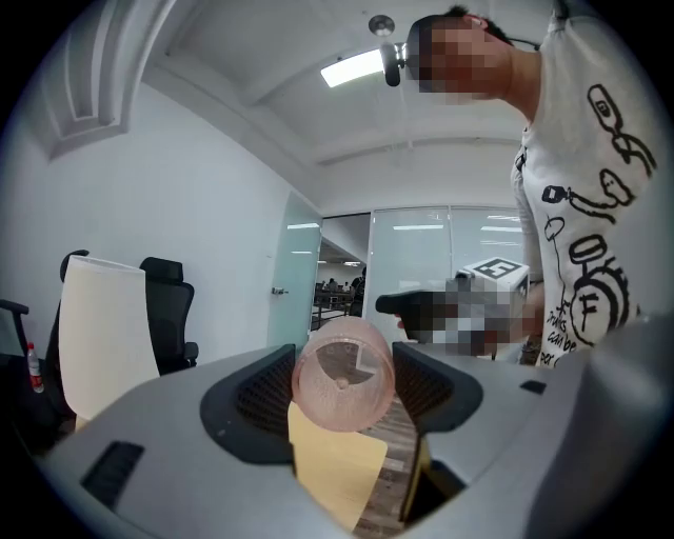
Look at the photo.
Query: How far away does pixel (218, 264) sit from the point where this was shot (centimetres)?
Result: Approximately 125.6 cm.
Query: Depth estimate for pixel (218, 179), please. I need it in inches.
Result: Approximately 45.9 in.
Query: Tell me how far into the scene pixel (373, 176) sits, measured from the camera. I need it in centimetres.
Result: Approximately 234.8 cm.
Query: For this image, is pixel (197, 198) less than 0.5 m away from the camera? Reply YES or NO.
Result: NO.
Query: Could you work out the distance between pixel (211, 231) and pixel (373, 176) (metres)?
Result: Approximately 2.369 m.
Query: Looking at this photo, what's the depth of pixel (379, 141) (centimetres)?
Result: Approximately 200.8 cm.
